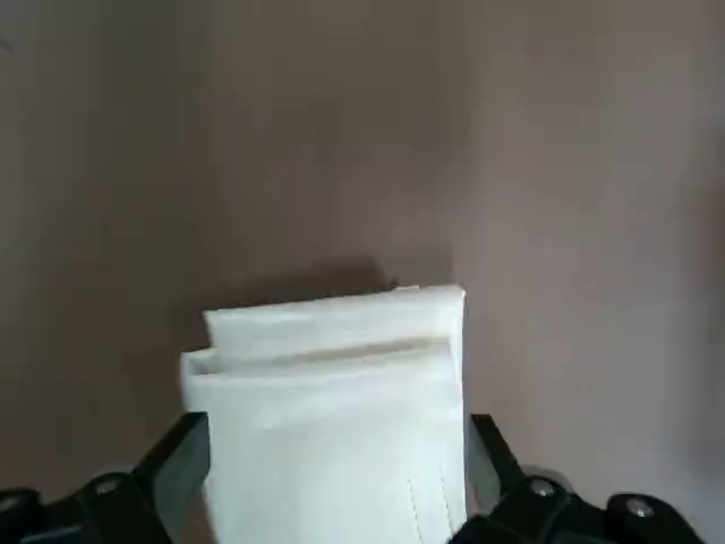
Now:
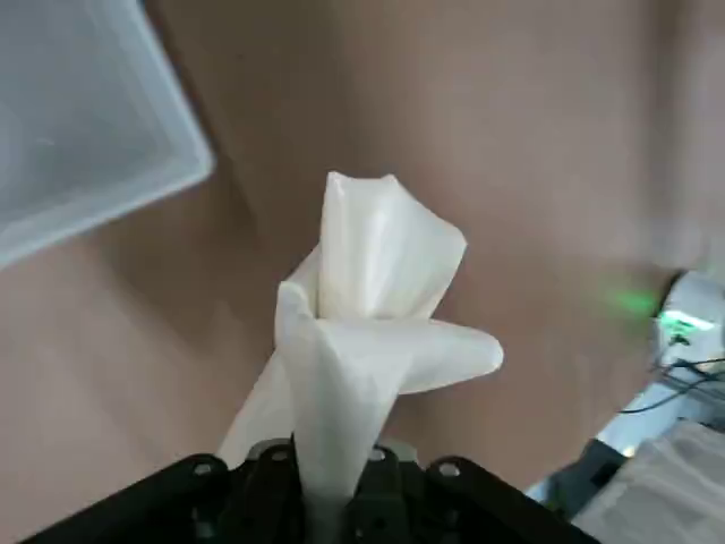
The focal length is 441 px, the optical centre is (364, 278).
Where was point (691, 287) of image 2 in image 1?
out of view
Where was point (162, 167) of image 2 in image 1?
out of view
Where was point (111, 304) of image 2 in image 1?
out of view
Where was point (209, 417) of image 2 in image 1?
out of view
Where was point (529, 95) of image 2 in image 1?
[510, 253]
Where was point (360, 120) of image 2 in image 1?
[200, 200]
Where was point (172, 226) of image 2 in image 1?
out of view
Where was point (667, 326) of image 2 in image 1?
out of view
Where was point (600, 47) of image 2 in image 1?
[630, 222]
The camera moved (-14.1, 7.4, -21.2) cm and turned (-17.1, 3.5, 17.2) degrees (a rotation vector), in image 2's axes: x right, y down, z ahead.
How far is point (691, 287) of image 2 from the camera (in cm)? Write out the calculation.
In image 1: out of view, so can't triangulate
Depth by eye ≈ 87.3 cm
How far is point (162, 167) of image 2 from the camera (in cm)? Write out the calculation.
In image 1: out of view, so can't triangulate
Depth by eye ≈ 38.8 cm
